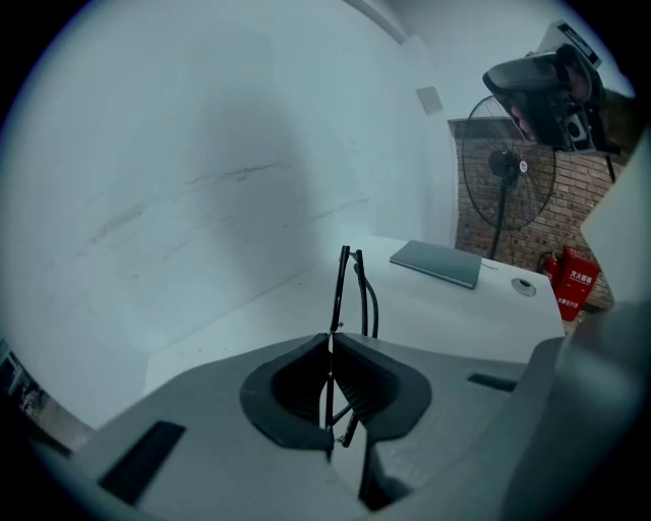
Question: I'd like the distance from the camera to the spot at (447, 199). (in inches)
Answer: Estimated at 41.8 inches.

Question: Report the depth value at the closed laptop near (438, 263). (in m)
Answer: The closed laptop near (438, 263) sits about 0.318 meters away.

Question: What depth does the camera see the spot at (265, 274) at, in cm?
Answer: Roughly 36.2 centimeters.

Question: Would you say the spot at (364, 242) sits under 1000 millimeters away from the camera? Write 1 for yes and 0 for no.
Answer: 1

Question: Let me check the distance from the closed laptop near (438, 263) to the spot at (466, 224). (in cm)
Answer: Roughly 131.0 centimeters.

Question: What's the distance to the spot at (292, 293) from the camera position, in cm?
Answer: 34.7 centimeters or so.

